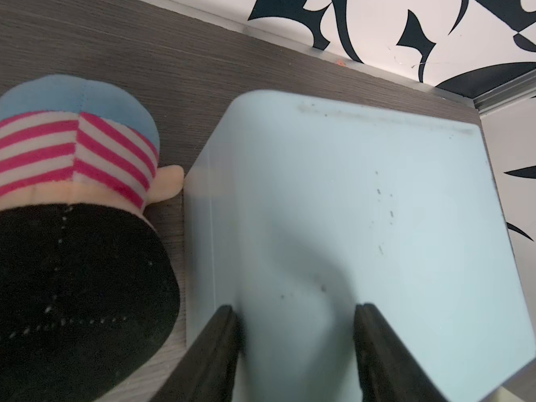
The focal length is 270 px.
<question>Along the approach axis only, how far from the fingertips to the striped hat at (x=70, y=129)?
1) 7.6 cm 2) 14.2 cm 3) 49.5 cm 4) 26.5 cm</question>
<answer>1</answer>
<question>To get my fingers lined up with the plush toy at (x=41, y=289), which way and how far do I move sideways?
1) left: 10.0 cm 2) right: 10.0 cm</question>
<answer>1</answer>
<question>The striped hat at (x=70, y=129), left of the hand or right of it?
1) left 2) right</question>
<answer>1</answer>
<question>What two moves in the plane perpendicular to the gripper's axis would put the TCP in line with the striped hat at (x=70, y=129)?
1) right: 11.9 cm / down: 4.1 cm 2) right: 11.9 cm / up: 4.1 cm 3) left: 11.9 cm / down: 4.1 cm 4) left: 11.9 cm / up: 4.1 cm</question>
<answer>4</answer>
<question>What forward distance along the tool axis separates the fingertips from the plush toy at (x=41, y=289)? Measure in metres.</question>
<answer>0.013 m</answer>
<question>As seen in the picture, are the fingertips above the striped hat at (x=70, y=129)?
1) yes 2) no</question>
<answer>2</answer>
